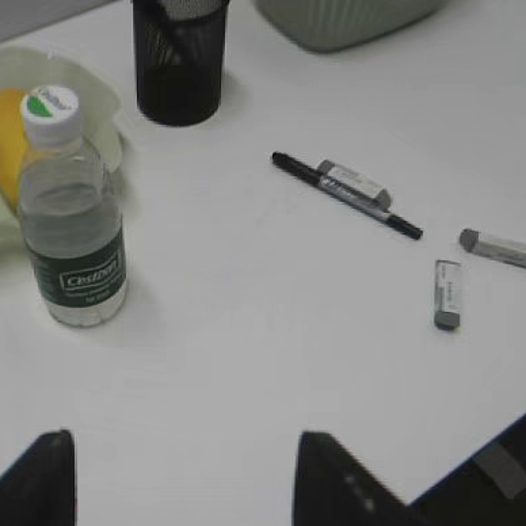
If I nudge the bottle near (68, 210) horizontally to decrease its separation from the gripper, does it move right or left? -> Right.
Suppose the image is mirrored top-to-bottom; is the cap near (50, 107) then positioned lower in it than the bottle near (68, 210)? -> Yes.
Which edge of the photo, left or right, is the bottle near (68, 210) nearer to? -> Left.
